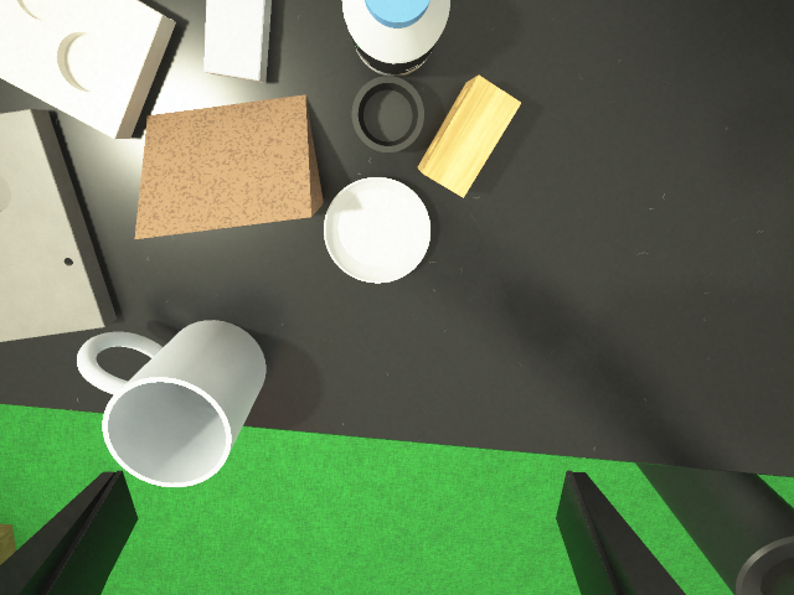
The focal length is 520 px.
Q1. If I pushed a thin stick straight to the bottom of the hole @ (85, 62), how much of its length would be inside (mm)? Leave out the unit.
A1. 7

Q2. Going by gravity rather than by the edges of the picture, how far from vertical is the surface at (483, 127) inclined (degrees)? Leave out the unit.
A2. 90

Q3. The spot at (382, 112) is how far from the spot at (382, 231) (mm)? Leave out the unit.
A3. 77

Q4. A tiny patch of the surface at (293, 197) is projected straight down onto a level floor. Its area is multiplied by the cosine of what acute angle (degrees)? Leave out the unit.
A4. 40

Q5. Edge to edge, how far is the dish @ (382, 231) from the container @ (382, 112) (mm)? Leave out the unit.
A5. 17

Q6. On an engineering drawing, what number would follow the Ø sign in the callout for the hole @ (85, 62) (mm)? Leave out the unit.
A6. 32

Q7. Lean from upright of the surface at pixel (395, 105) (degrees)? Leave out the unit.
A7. 90

